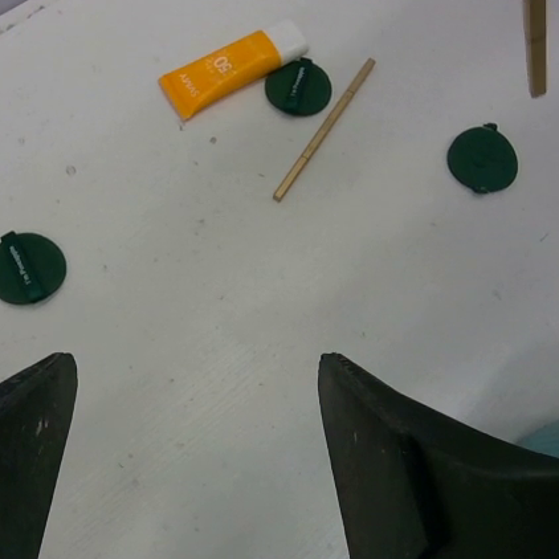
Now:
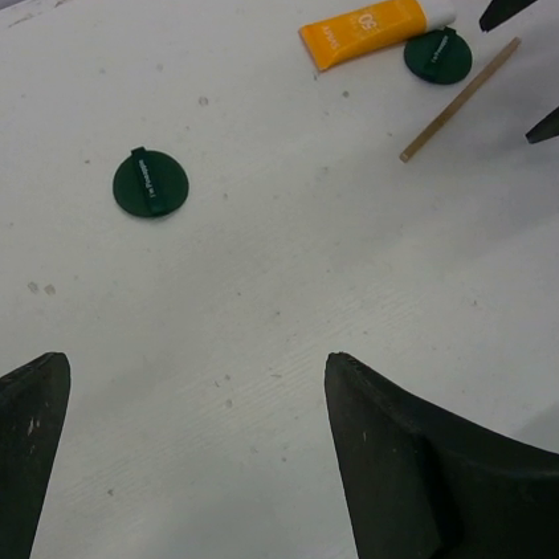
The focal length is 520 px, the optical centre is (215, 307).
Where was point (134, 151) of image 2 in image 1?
[4, 237]
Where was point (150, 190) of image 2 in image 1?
[24, 276]
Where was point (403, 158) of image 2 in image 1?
[276, 198]
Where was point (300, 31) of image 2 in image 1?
[159, 81]
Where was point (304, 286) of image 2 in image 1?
[194, 348]
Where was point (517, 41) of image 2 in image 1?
[371, 62]
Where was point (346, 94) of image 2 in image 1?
[213, 140]
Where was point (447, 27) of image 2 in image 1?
[302, 57]
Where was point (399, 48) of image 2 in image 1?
[259, 85]
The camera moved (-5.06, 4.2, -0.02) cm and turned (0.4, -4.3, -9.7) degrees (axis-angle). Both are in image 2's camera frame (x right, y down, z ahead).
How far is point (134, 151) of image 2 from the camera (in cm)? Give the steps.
Match in image 1: (4, 237)
Lens distortion: small
With the camera's turn undone = (4, 237) rotated by (-0.4, 4.3, 9.7) degrees = (62, 212)
Disparity in x = 62 − 134 = -72 px
Pixels from centre = 62 − 215 = -153 px
Depth = (focal length × move right − pixels from centre × move ahead) ÷ disparity = (520 × (-5.06) − (-153) × (-0.02)) ÷ (-72) = (-2631.2 − 3.06) ÷ (-72) = -2634.26 ÷ (-72) = 36.6 cm
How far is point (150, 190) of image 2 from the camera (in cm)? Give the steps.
Match in image 1: (24, 276)
Lens distortion: small
With the camera's turn undone = (24, 276) rotated by (-0.4, 4.3, 9.7) degrees = (74, 253)
Disparity in x = 74 − 150 = -76 px
Pixels from centre = 74 − 215 = -141 px
Depth = (focal length × move right − pixels from centre × move ahead) ÷ disparity = (520 × (-5.06) − (-141) × (-0.02)) ÷ (-76) = (-2631.2 − 2.82) ÷ (-76) = -2634.02 ÷ (-76) = 34.7 cm
